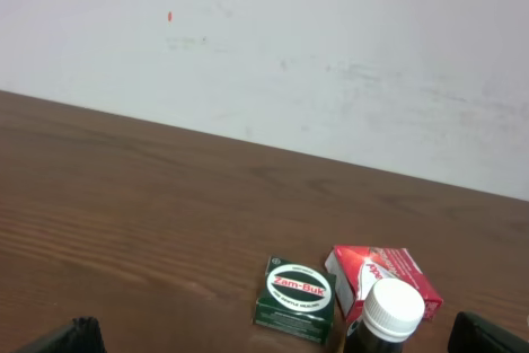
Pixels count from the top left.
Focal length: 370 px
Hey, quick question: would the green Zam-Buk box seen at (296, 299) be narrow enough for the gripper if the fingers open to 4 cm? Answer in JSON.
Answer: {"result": false}
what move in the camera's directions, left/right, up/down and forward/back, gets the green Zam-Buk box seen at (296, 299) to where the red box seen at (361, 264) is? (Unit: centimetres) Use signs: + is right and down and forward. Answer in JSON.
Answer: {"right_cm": 6.3, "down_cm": -2.2, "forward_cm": 3.9}
